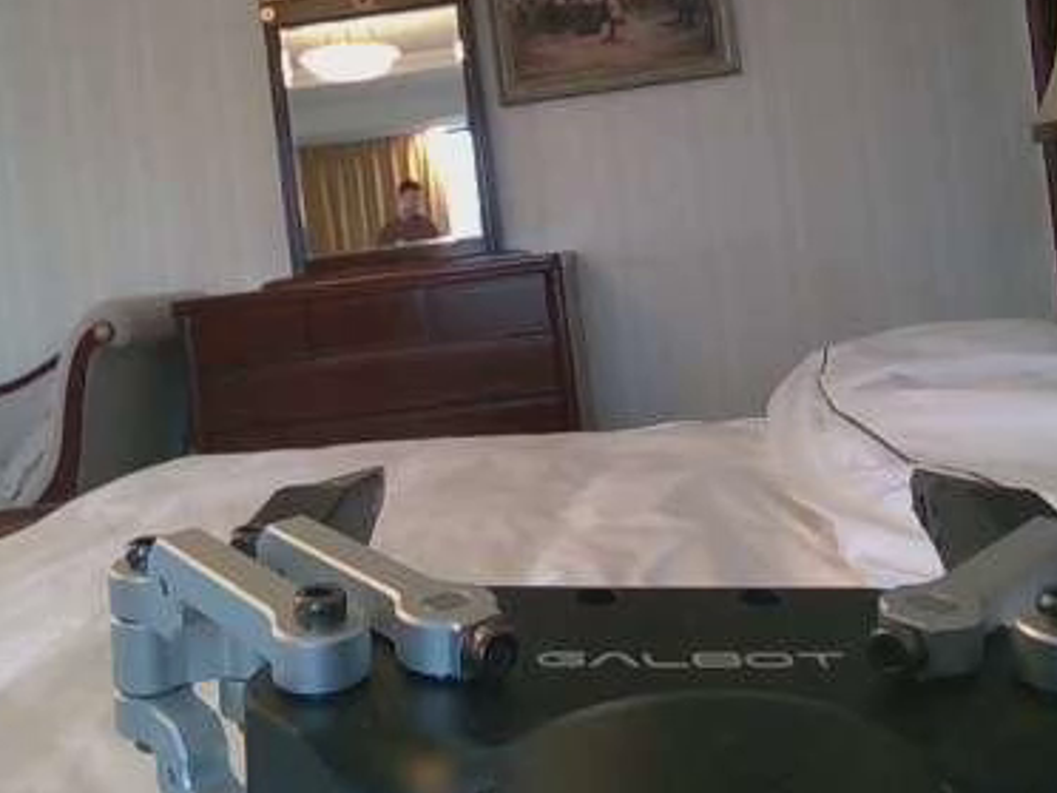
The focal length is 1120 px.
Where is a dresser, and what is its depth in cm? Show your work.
Position in the image: (419, 348)
Edges: (189, 363), (571, 339)
Size in pixels = sqrt((571 - 189)^2 + (363 - 339)^2) = 383 px
Actual size ≈ 109.4 cm
Depth = focal length * actual size / size in pixels = 1120 * 109.4 / 383 = 319.9 cm
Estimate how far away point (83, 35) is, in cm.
358.7
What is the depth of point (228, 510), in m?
1.318
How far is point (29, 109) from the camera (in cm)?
359.8
